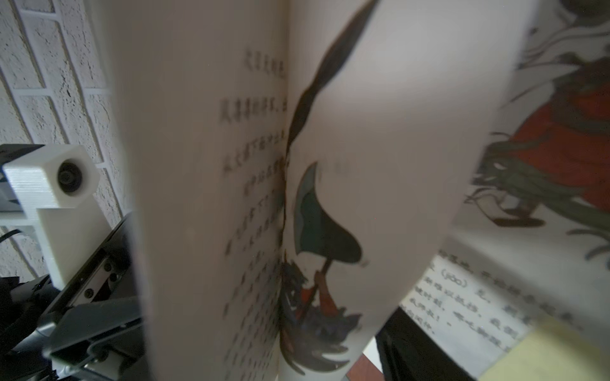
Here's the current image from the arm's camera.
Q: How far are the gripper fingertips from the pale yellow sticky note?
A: About 10.0 cm straight-line.
